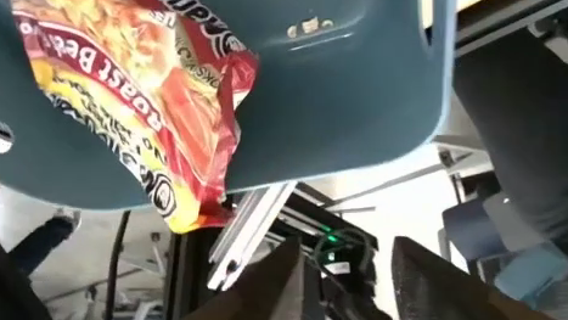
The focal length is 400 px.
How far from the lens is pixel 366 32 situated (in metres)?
0.212

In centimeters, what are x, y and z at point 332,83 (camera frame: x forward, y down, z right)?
(22.2, -4.3, 2.8)

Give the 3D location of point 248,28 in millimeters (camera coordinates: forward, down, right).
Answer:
(222, -72, -19)

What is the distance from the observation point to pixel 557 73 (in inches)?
22.81

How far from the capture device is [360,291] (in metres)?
0.457

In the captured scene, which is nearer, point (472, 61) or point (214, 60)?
point (214, 60)

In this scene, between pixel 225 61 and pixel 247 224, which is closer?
pixel 225 61

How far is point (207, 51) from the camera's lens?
5.91 inches

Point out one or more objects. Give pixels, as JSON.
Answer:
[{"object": "red packet", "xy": [135, 82]}]

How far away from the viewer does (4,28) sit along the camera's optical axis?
0.731 feet

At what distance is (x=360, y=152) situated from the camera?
20.2cm

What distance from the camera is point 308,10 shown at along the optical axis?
21.0cm

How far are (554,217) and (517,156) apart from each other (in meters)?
0.110

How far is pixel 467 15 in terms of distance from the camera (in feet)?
0.700

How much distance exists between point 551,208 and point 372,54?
1.757 feet

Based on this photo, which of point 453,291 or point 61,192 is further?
point 61,192

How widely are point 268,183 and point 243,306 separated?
0.159m

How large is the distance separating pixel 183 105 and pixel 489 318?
0.127 meters
